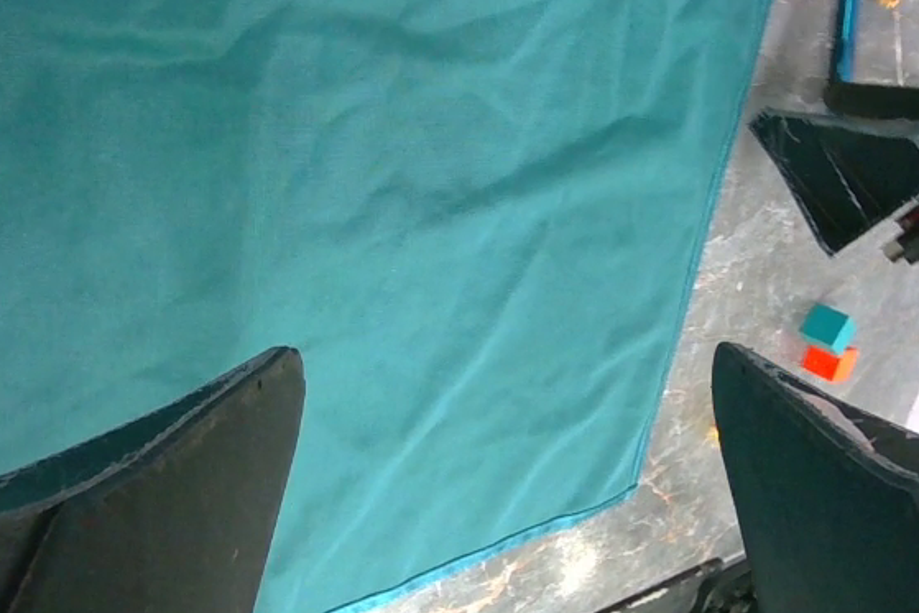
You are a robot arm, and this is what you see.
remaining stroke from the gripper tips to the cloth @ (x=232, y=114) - 3 in
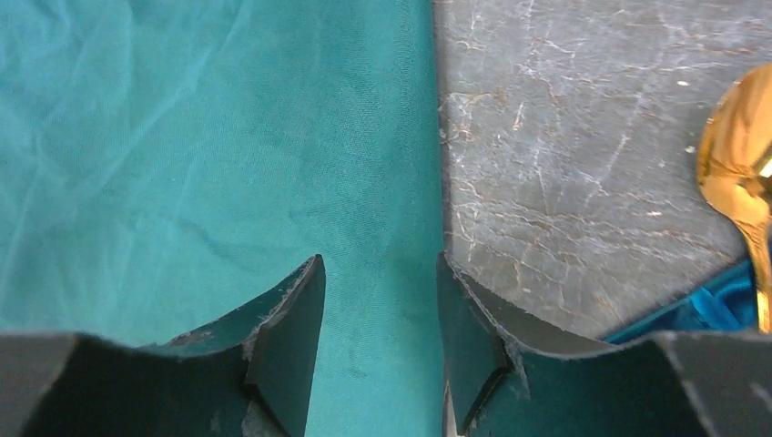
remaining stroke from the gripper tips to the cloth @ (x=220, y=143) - 4 in
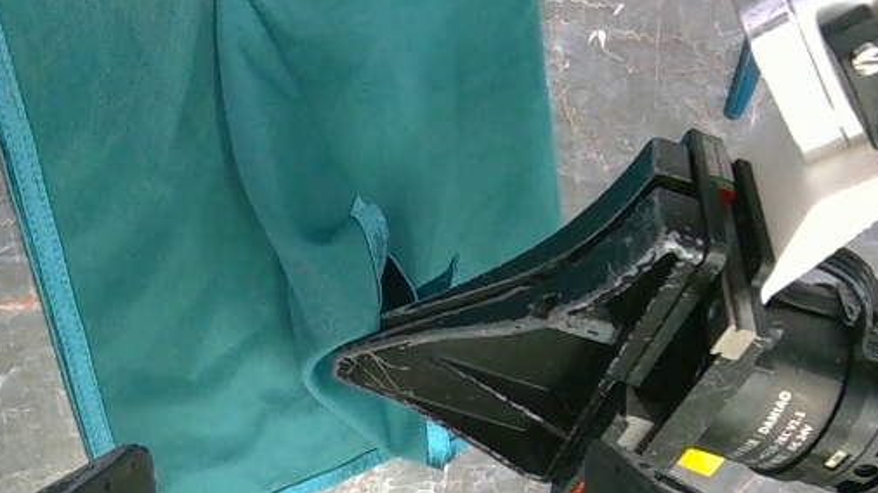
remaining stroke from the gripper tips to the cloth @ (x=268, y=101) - 7 in
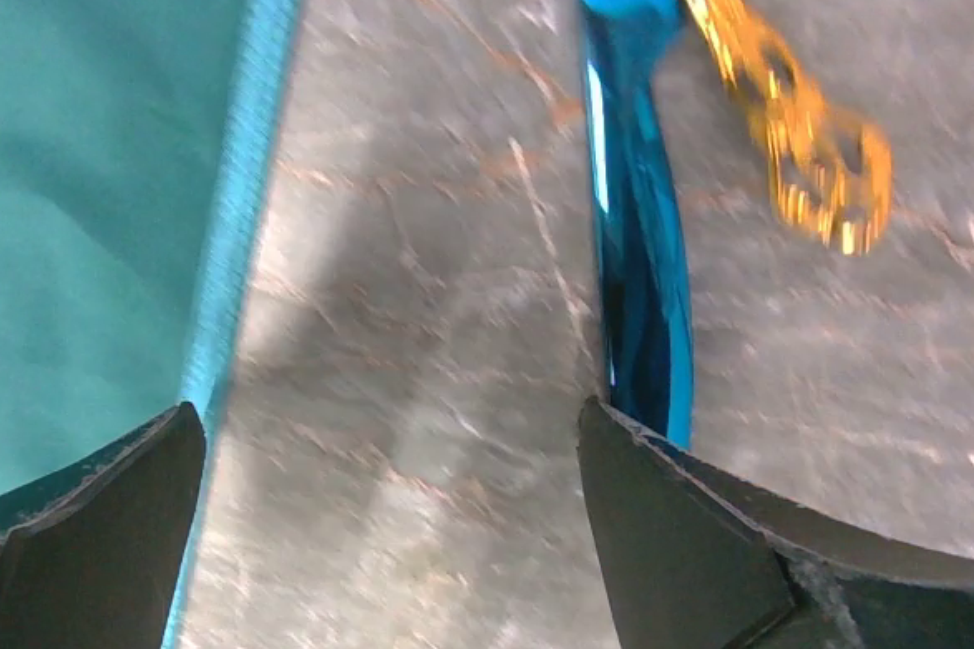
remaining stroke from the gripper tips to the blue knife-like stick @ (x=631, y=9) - 2 in
